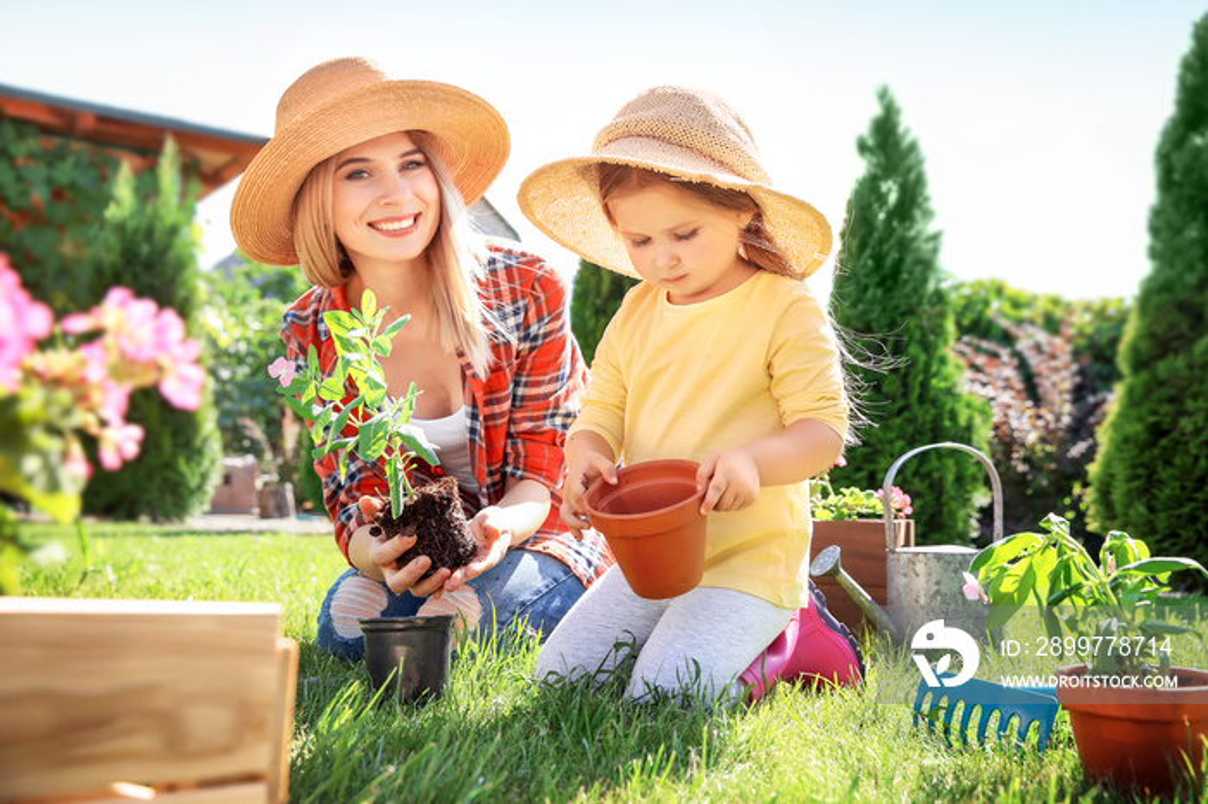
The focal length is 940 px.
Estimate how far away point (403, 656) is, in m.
1.968
